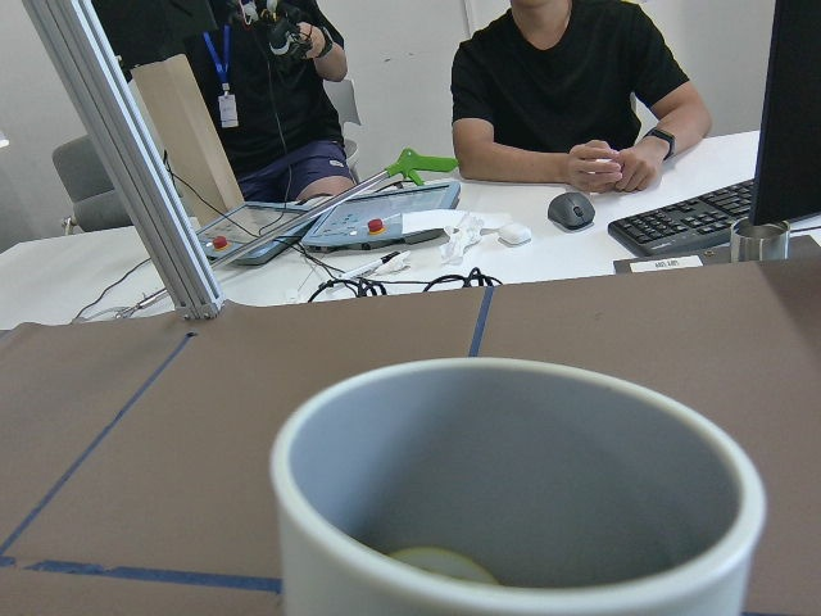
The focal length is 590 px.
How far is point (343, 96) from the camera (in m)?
1.820
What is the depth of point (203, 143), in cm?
139.7
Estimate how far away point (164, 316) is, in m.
0.863
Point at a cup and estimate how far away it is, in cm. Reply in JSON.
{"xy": [545, 488], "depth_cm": 14.8}
